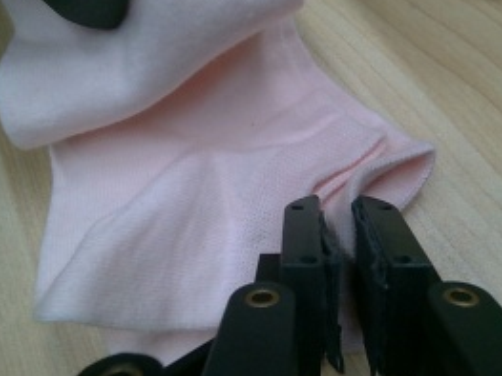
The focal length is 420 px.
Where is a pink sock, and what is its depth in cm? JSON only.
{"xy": [178, 180], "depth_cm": 10.1}
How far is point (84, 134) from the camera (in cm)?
10.8
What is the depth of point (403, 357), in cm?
6.6
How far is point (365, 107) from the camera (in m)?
0.133
